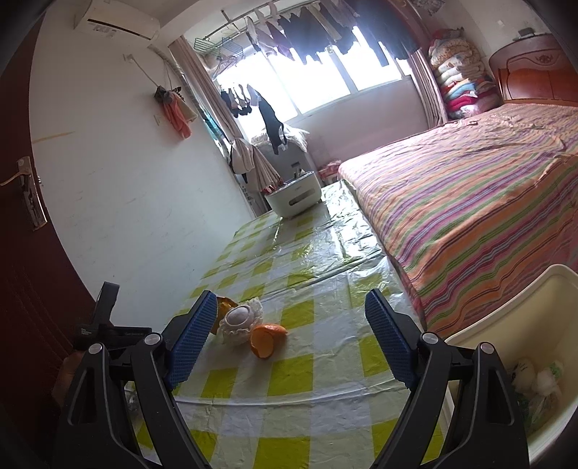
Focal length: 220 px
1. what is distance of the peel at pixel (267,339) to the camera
The camera is 276 mm from the peel at pixel (267,339).
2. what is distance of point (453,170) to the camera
The camera is 459 mm from point (453,170).
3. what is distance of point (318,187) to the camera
The camera is 820 mm from point (318,187).
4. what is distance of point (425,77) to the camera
The camera is 1773 mm from point (425,77).
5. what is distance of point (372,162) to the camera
The camera is 1049 mm from point (372,162).
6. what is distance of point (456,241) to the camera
The camera is 275 mm from point (456,241).
